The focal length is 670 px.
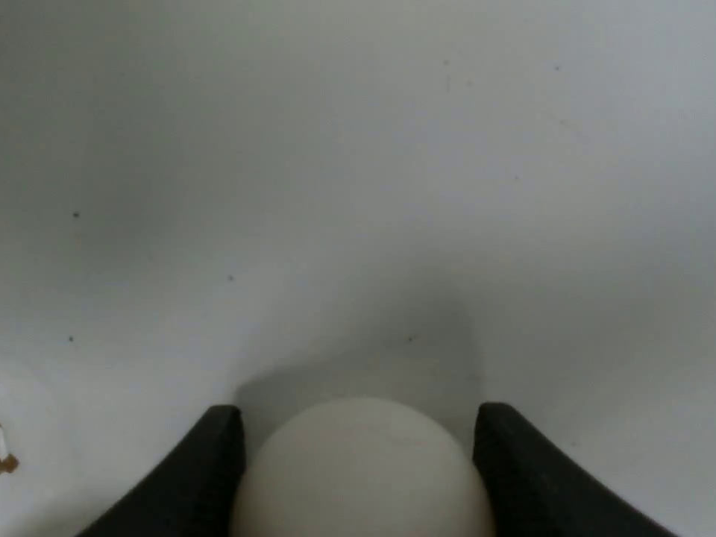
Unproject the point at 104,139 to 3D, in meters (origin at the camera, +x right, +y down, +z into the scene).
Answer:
(-0.043, -0.022, 0.114)

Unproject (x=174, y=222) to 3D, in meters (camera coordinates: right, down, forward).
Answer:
(-0.032, -0.008, 0.117)

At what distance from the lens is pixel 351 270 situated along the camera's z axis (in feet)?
0.40

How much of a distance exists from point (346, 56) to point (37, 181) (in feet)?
0.19

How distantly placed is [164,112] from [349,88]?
0.105 feet

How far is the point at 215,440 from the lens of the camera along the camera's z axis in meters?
0.10

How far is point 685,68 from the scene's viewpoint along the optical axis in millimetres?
124

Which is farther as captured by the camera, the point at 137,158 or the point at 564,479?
the point at 137,158

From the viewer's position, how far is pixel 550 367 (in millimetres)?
127

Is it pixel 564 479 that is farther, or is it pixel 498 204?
pixel 498 204

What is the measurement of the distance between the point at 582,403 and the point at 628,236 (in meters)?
0.03

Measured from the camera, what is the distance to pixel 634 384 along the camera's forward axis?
0.13 metres

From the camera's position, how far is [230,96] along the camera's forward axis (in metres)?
0.12

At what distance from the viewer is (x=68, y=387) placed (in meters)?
0.12

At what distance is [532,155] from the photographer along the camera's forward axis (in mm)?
123

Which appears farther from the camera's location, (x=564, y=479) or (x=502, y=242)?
(x=502, y=242)

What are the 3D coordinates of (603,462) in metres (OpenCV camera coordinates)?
(0.046, 0.037, 0.130)

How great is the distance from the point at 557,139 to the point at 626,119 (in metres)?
0.01

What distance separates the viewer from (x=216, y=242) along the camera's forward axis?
118 mm

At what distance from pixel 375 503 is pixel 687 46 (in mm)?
96
